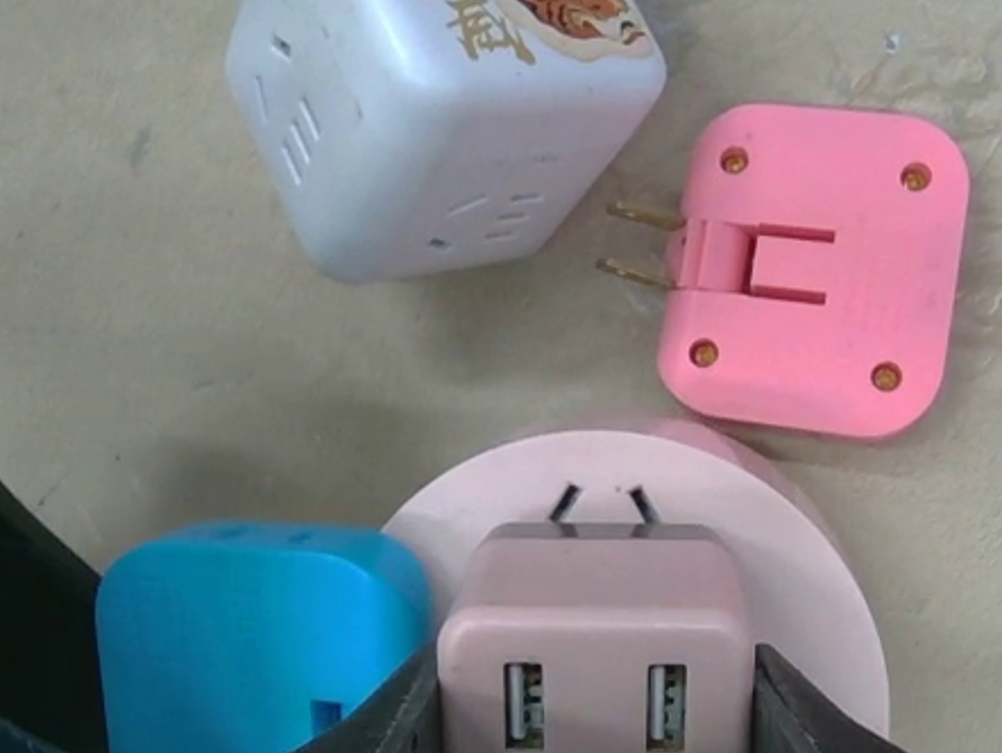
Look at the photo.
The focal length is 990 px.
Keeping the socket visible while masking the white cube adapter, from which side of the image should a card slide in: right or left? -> left
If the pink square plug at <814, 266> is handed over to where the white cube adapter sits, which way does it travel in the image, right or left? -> left
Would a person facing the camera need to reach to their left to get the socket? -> yes
